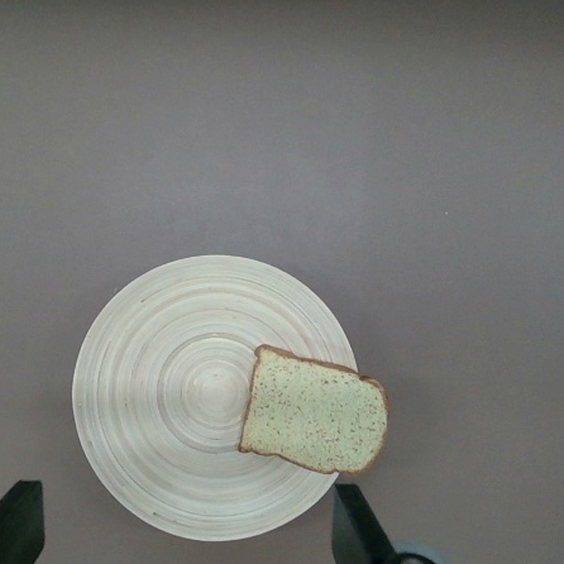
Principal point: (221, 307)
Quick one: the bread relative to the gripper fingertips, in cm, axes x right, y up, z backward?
(10.6, -4.6, -33.0)
